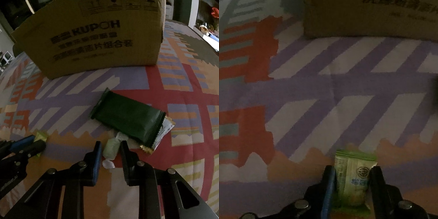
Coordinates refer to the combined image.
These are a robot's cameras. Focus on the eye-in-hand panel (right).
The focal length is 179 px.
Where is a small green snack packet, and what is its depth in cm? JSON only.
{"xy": [354, 181], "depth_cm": 11.5}
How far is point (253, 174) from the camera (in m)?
0.12
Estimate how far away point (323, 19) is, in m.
0.14
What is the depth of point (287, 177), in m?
0.12
